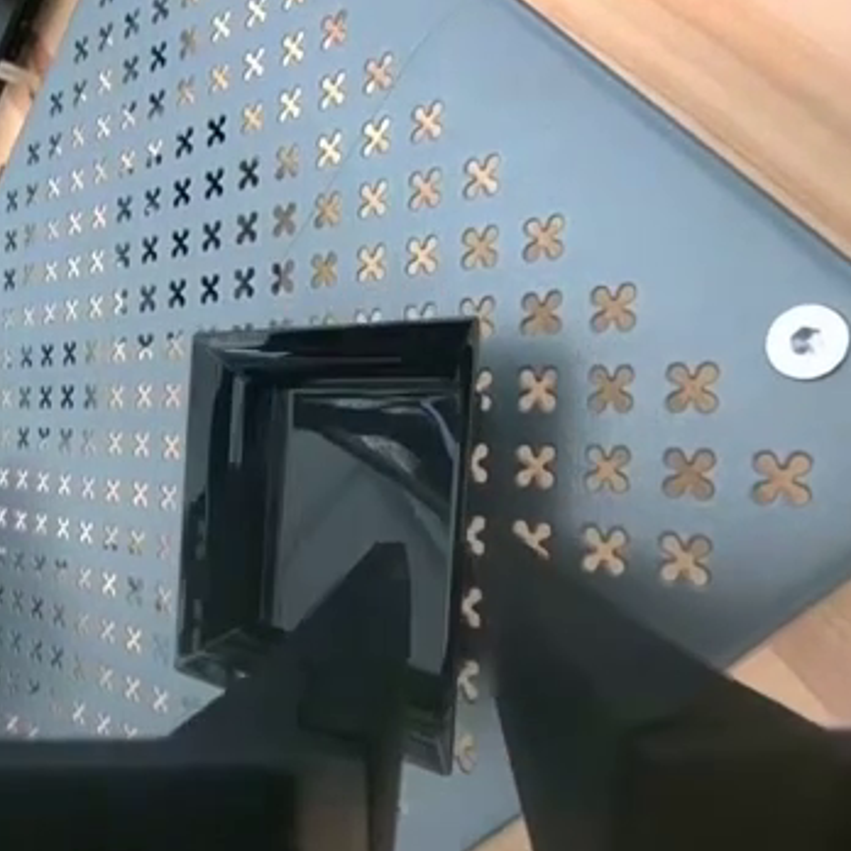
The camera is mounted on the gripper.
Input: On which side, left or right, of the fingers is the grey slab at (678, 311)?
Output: Right.
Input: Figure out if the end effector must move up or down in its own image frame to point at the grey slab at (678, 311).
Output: Up.
